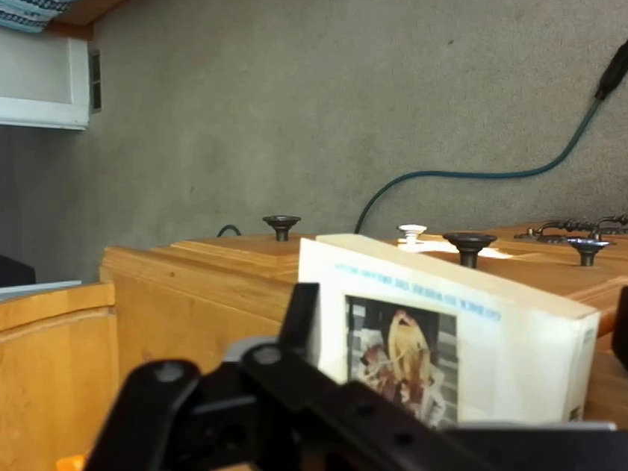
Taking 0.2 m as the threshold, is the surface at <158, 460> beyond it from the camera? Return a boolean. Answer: false
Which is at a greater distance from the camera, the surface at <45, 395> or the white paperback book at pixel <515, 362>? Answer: That's the surface at <45, 395>.
